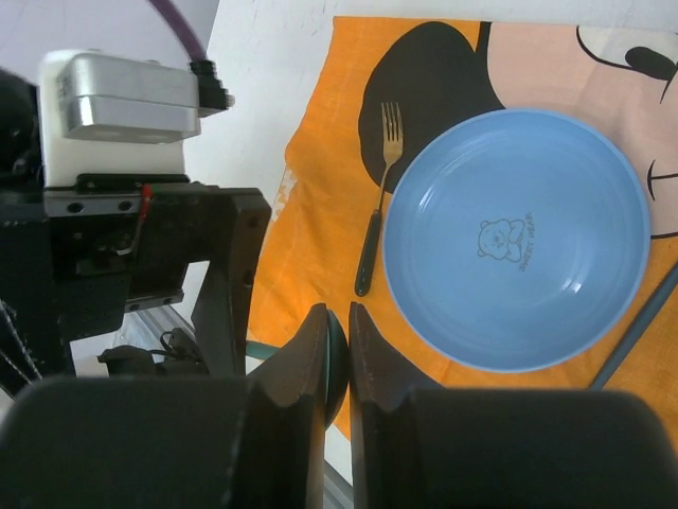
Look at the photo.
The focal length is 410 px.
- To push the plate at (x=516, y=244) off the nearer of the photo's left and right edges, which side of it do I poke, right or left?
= left
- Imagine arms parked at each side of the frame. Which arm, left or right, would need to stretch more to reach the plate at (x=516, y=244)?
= left
